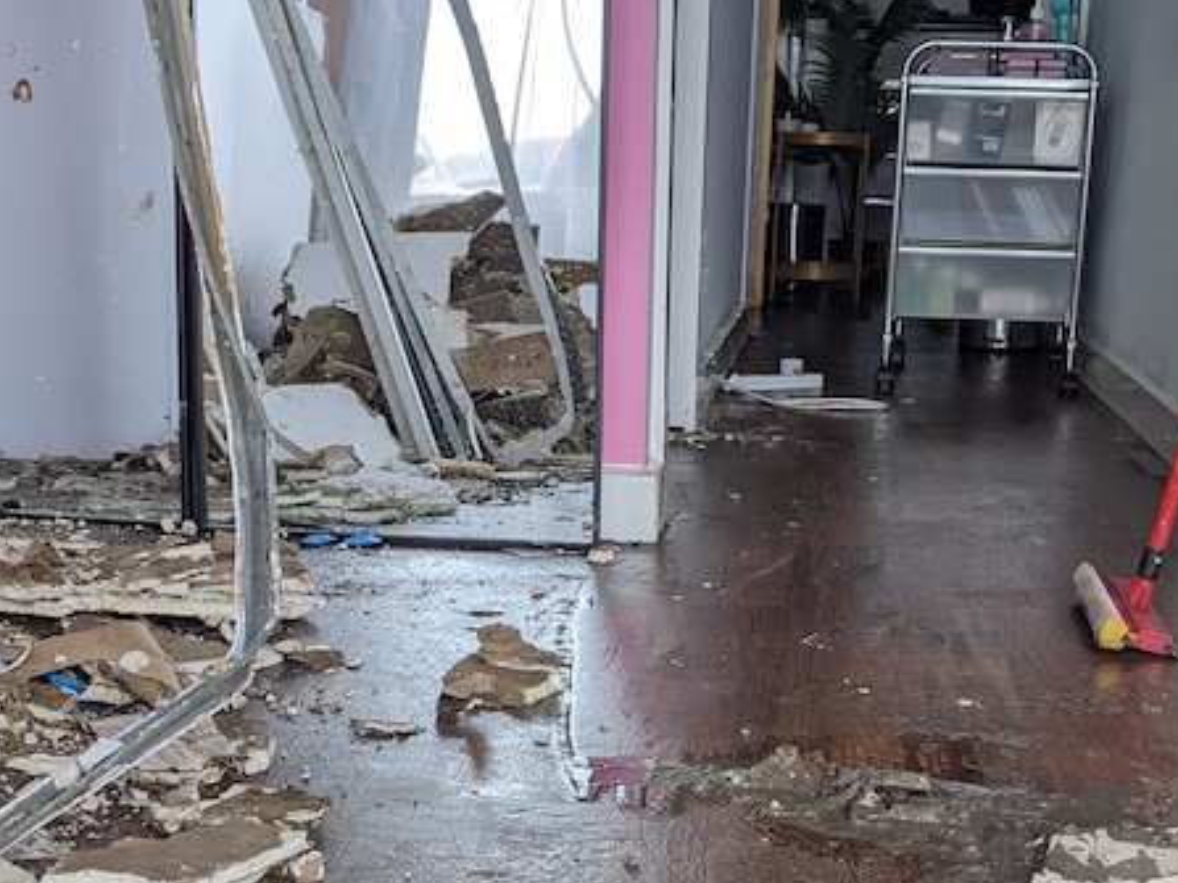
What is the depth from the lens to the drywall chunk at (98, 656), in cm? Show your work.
Edge pixels: (21, 658), (182, 683)
True span across the view ≈ 22.7 cm
Span in pixels = sqrt((182 - 21)^2 + (683 - 658)^2) = 163 px
Focal length ≈ 1960 px
Distance = focal length * true span / span in pixels = 1960 * 22.7 / 163 = 273.0 cm
